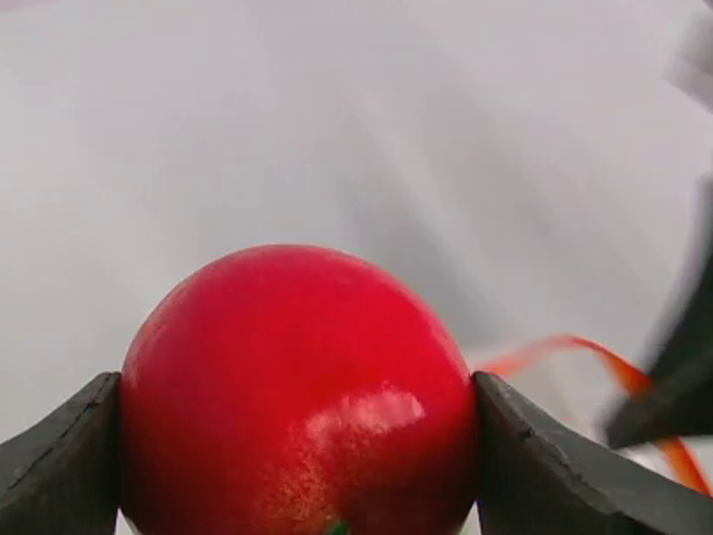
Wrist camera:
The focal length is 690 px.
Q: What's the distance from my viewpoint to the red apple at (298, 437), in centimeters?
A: I'd say 10.7 cm.
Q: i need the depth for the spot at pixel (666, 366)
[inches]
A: Maybe 11.3 in.
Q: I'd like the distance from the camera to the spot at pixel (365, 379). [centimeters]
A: 11.3 cm, roughly.
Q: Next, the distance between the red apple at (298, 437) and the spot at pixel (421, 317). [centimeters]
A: They're about 3.6 cm apart.
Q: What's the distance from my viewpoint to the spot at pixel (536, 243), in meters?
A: I'd say 0.566 m.
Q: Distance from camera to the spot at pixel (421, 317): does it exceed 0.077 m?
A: Yes
